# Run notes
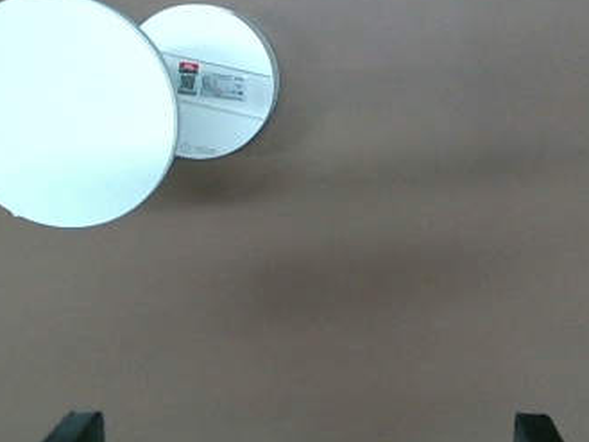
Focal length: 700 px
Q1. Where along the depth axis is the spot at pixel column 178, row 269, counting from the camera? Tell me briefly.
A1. About 60.7 centimetres.

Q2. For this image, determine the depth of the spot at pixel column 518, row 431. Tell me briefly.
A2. Approximately 14.5 centimetres.

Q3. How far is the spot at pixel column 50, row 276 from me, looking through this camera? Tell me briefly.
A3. Looks like 61.8 centimetres.

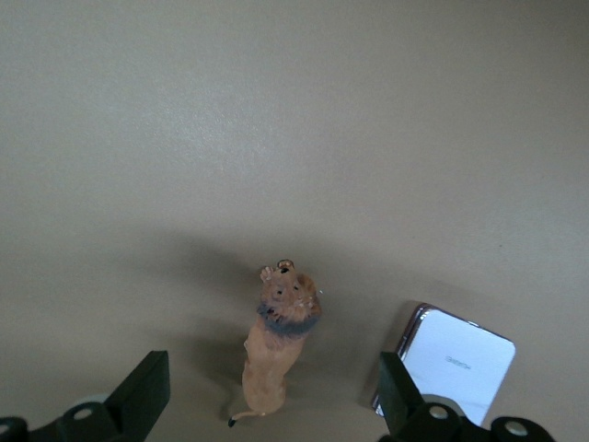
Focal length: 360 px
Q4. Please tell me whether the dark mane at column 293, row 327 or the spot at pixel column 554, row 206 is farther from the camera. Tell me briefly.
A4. Probably the spot at pixel column 554, row 206.

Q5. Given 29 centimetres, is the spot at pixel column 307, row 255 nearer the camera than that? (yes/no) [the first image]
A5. No

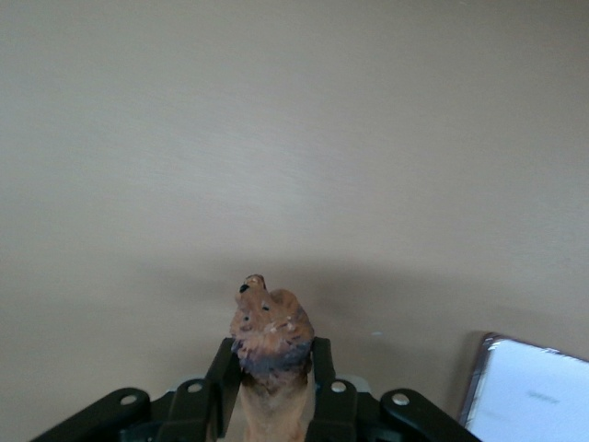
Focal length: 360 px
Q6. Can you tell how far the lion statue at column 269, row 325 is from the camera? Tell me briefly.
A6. Estimated at 13.9 centimetres.

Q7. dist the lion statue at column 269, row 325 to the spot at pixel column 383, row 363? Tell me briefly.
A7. About 12.9 centimetres apart.

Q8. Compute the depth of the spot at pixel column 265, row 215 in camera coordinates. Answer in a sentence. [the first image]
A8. The spot at pixel column 265, row 215 sits about 58.7 centimetres away.

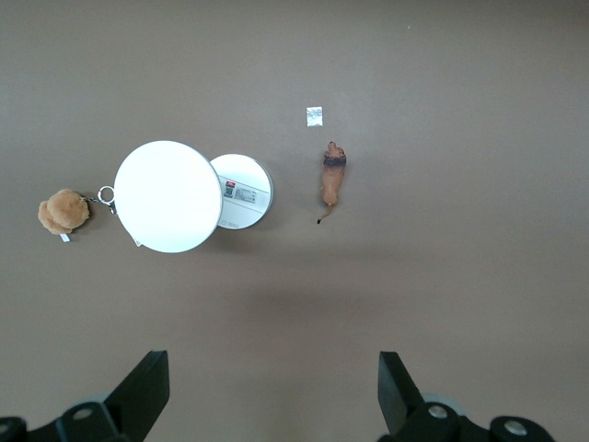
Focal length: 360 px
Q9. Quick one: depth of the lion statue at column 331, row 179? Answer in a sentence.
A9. That's 53.3 centimetres.

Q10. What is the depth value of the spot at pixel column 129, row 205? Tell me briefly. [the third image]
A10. Estimated at 23.2 centimetres.

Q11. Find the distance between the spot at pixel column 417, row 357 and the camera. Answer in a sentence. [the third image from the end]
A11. The depth is 25.2 centimetres.

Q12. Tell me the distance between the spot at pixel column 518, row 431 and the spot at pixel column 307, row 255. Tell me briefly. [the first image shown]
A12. Approximately 45.0 centimetres.

